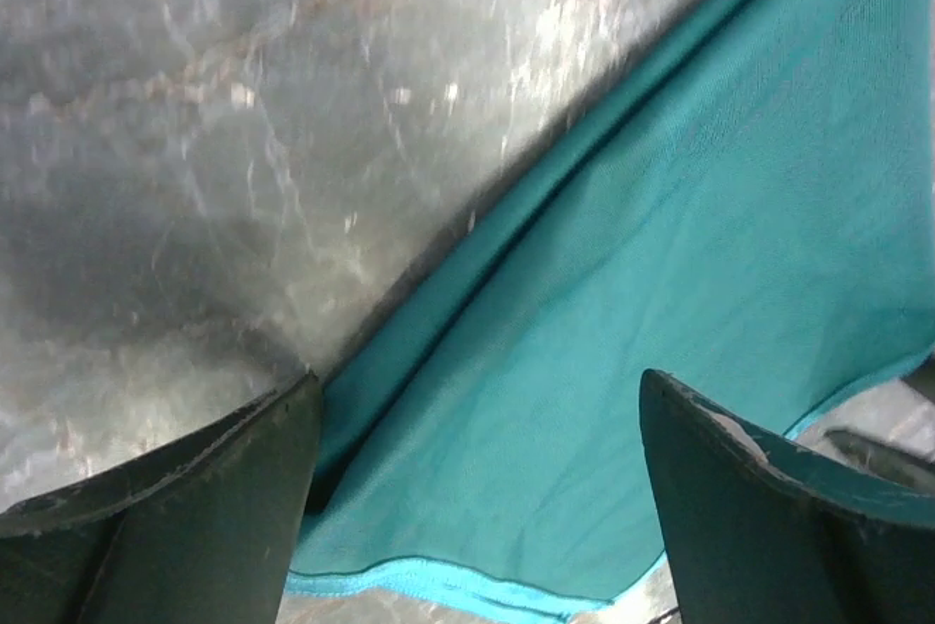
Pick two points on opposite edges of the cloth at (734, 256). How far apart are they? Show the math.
Actual size: about 24.6 cm
Edge pixels: (392, 589), (927, 69)
Apparent size = sqrt((927 - 392)^2 + (589 - 69)^2) = 746 px
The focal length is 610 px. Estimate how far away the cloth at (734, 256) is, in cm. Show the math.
Distance from the camera = focal length * actual size / apparent size = 610 * 24.6 / 746 = 20.1 cm
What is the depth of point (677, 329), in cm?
20.9
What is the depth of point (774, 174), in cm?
18.7
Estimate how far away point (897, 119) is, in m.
0.200
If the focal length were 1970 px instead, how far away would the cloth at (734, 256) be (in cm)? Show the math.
Distance from the camera = focal length * actual size / apparent size = 1970 * 24.6 / 746 = 65.0 cm
